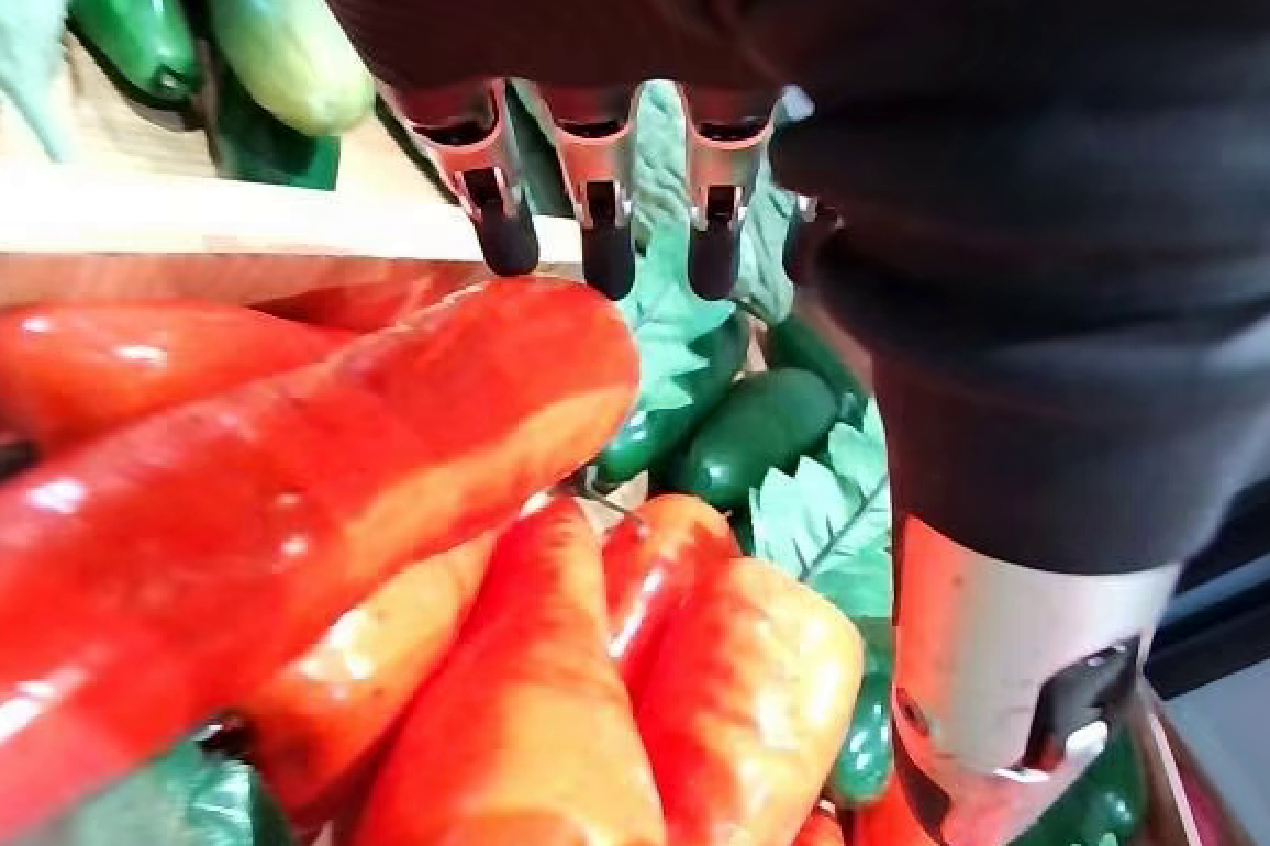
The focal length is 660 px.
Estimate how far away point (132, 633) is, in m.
0.066
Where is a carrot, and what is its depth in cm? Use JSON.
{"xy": [159, 565], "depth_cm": 6.9}
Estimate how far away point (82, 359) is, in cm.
8.8
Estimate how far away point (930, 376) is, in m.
0.060
